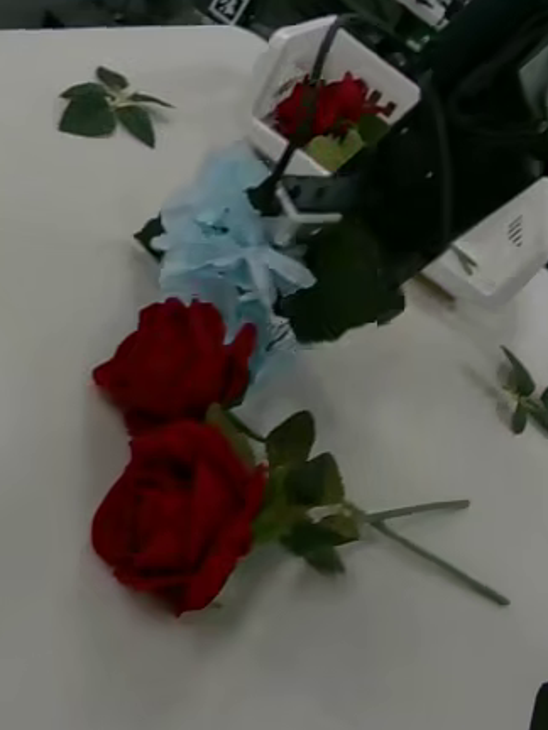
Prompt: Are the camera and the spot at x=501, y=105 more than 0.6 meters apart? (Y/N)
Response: N.

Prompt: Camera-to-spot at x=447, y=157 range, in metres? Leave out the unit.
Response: 0.394

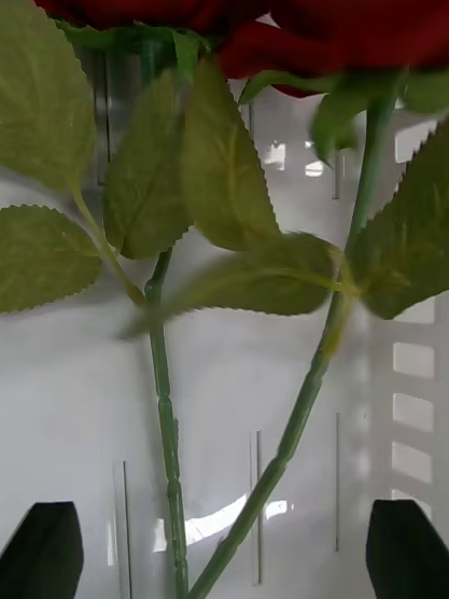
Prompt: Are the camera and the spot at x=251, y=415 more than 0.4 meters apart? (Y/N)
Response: N.

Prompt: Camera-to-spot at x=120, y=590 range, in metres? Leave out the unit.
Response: 0.165

